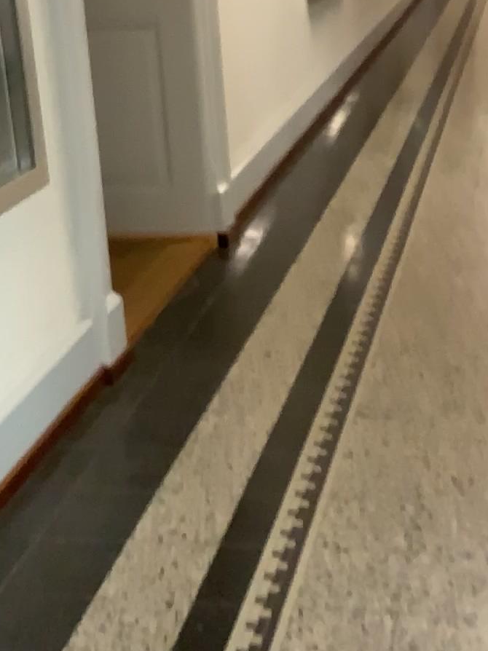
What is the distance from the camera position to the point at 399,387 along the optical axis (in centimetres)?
325

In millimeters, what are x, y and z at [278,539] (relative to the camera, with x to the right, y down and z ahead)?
(77, 456, 2584)

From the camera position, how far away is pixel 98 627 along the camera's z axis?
2.35 meters

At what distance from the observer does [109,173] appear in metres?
4.46

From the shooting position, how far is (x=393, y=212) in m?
4.79

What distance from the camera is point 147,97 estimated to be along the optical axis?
171 inches

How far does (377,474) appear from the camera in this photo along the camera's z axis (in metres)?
2.81

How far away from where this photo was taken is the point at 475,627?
2.23m

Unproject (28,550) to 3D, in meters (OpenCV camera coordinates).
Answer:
(-0.45, 0.47, 2.61)

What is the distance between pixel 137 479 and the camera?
2.87 m

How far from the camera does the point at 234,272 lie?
14.0ft

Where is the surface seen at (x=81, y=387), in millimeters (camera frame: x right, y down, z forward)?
(-435, 163, 3274)
